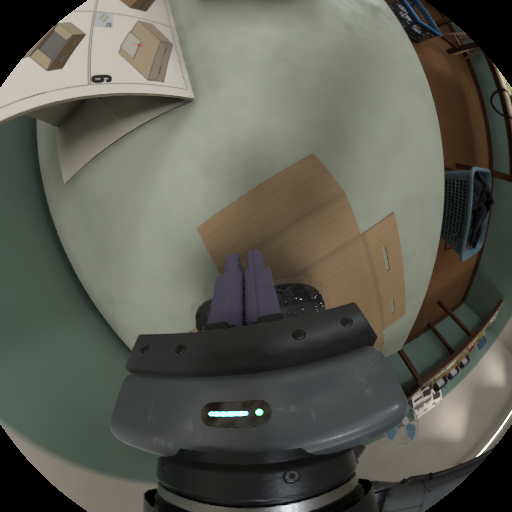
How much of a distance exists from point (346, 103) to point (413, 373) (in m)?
2.044

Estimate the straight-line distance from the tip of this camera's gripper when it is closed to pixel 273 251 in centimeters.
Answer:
4.5

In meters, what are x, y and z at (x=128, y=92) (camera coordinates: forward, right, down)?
(0.065, -0.083, -0.106)

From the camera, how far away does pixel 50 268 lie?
14.3cm

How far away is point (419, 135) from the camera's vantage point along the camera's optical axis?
0.431ft

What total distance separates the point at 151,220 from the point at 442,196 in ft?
1.293

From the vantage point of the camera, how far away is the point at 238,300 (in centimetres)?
9.6

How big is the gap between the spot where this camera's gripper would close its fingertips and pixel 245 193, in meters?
0.067

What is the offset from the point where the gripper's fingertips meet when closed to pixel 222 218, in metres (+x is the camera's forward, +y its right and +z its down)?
(0.017, -0.024, -0.044)

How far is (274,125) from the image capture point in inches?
5.35

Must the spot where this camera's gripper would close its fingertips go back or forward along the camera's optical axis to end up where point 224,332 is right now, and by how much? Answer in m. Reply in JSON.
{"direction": "back", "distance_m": 0.089}

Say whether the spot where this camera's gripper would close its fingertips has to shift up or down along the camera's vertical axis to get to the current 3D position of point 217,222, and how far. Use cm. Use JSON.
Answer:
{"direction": "up", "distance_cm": 4.1}

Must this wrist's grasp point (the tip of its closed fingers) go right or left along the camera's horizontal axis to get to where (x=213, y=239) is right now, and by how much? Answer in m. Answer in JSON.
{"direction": "left", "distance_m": 0.034}

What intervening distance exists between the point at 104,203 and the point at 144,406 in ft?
0.674

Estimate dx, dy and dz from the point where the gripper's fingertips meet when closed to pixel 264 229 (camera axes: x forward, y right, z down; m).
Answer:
(0.024, 0.016, -0.034)

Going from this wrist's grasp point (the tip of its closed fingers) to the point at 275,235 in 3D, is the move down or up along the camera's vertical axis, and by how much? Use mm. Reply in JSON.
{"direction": "up", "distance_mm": 29}

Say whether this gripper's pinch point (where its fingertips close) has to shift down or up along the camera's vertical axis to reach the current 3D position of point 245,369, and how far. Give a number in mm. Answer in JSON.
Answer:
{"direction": "down", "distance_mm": 26}

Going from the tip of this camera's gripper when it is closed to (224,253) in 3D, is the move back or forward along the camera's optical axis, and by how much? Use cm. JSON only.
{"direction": "forward", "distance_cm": 3.2}

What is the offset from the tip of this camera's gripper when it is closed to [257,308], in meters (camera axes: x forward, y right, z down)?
(-0.067, 0.009, 0.016)

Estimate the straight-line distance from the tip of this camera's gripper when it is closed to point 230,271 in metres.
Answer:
0.033
